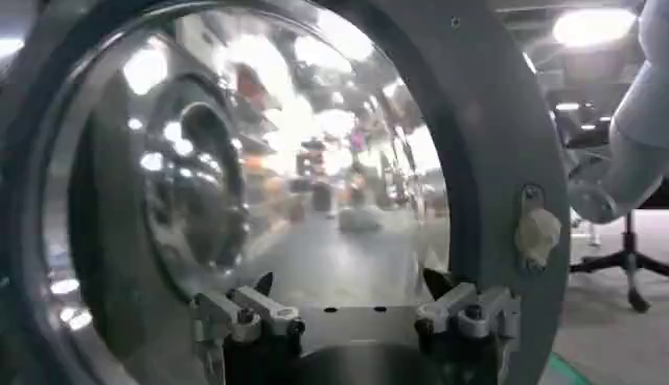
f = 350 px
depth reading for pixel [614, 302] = 1.52 m.
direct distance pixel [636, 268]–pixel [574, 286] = 0.27 m.
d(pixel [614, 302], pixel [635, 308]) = 0.08 m.
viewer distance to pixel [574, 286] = 1.77 m.
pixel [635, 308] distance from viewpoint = 1.45 m.
